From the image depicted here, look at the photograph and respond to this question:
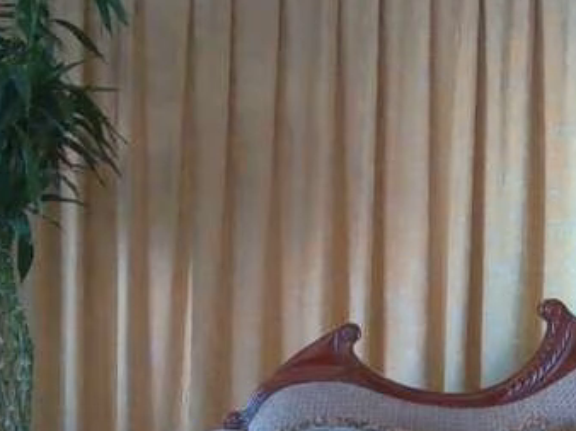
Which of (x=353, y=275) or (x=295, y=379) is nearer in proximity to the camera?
(x=295, y=379)

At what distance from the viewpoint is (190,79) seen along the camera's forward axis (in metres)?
2.532

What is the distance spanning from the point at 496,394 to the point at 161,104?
1560 mm

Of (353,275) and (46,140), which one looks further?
(353,275)

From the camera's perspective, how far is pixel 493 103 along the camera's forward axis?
7.868 feet

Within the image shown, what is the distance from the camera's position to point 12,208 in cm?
185.9

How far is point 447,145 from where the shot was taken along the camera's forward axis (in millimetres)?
2398

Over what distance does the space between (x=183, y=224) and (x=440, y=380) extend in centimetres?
109.4

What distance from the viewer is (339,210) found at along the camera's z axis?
2430mm

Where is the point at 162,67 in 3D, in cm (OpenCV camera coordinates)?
(-45.7, -53.8, 254.6)

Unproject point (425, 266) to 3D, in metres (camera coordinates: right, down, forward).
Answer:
(0.487, 0.183, 2.365)

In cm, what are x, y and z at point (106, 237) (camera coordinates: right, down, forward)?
(-67.3, 8.6, 252.0)

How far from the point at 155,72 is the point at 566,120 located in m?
1.475

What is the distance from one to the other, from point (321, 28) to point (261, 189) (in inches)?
24.28

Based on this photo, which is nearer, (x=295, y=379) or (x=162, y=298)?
(x=295, y=379)

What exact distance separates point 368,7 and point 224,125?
0.664 meters

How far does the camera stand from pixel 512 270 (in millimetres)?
2326

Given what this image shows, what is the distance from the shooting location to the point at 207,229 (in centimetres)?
248.4

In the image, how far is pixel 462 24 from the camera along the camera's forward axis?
2429mm

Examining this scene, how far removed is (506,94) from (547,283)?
678mm

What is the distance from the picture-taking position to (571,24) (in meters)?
2.374
